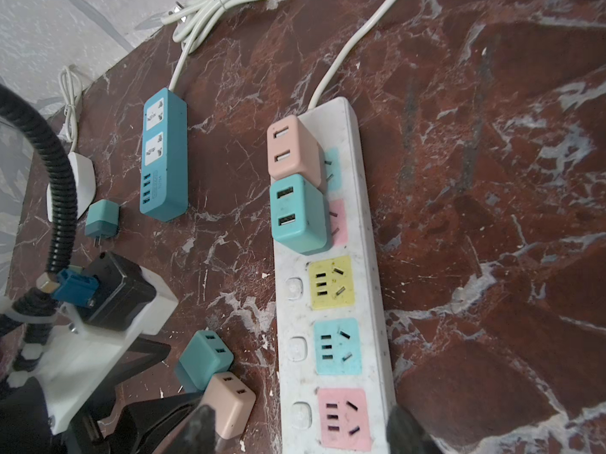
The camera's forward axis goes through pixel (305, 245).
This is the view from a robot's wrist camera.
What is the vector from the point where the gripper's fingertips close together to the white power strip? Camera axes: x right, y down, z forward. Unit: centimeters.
(-0.6, -0.6, 13.1)
